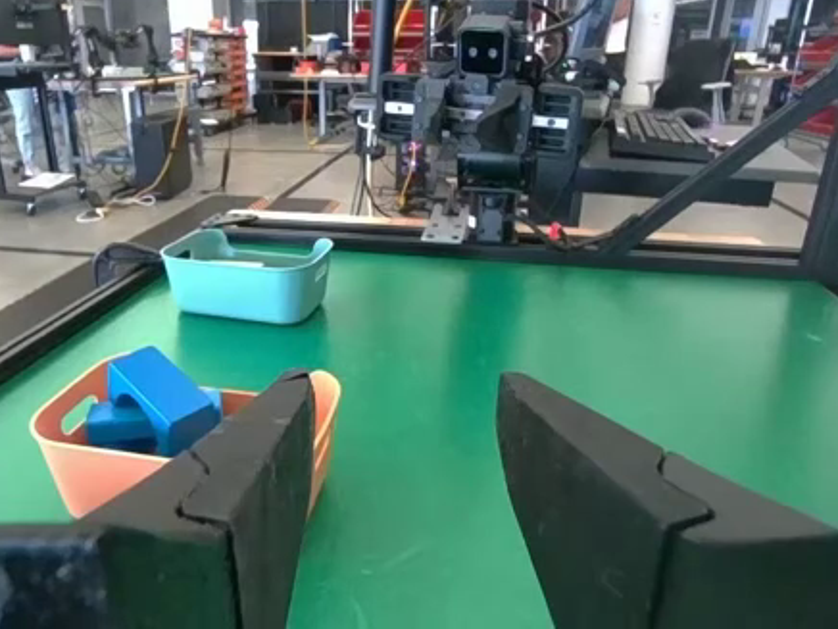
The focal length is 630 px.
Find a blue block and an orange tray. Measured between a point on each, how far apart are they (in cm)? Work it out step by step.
Blue block: pixel (118, 424), depth ~ 33.8 cm
Orange tray: pixel (97, 472), depth ~ 31.1 cm
Difference in the image plane ~ 1.8 cm
Depth difference = 33.8 - 31.1 = 2.7 cm
Straight-line distance = sqrt(difference in the image plane**2 + depth difference**2) = sqrt(1.8**2 + 2.7**2) = 3.2 cm
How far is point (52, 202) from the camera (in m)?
3.735
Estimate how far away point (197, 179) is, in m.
3.934
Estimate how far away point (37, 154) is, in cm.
375.8
